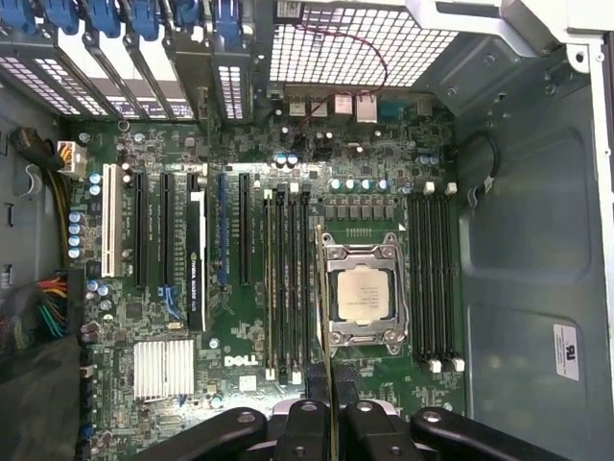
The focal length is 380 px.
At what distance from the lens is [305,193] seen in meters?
0.304

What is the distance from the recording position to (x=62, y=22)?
18.4 centimetres

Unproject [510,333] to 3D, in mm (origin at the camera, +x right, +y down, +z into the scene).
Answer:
(147, 71, 271)

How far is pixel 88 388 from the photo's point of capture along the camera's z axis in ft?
0.928

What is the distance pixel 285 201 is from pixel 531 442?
24.5cm

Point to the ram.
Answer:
(324, 317)

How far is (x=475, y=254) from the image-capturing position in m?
0.319

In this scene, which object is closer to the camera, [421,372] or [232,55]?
[232,55]

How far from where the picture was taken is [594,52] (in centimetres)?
19.3

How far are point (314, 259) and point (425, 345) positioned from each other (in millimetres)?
119

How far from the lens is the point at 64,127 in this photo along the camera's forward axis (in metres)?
0.293

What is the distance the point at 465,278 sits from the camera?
1.076 feet

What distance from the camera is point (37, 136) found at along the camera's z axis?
0.247 metres

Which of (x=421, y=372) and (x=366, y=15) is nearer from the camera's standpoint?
(x=366, y=15)

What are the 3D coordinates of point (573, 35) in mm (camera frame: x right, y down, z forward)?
(137, -103, 193)

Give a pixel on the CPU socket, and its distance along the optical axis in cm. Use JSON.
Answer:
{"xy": [363, 293], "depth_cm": 31.3}

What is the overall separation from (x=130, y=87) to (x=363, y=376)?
0.913 feet

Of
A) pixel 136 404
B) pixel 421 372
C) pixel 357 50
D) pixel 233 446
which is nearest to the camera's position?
pixel 233 446

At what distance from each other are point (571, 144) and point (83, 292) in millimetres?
341
